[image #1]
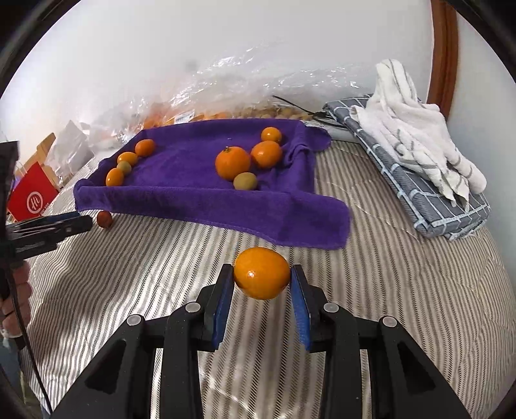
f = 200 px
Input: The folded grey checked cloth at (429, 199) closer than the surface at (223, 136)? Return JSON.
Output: {"result": true}
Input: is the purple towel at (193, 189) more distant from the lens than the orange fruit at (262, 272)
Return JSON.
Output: {"result": true}
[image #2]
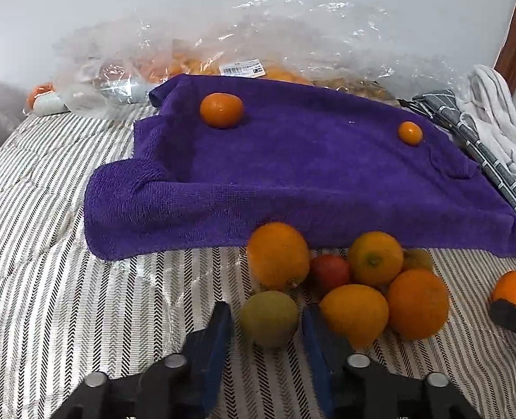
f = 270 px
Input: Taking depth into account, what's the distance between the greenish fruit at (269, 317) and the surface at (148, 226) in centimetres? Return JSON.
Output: {"result_cm": 7.6}
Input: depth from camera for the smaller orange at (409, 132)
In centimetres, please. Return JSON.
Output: {"result_cm": 29.4}
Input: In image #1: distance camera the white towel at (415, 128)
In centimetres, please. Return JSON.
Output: {"result_cm": 18.1}
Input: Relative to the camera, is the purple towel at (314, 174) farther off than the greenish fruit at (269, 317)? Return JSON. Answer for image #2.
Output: {"result": true}
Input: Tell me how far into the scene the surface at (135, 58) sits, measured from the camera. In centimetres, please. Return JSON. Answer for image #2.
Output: {"result_cm": 27.2}
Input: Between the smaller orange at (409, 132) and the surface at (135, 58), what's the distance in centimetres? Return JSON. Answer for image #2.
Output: {"result_cm": 35.2}
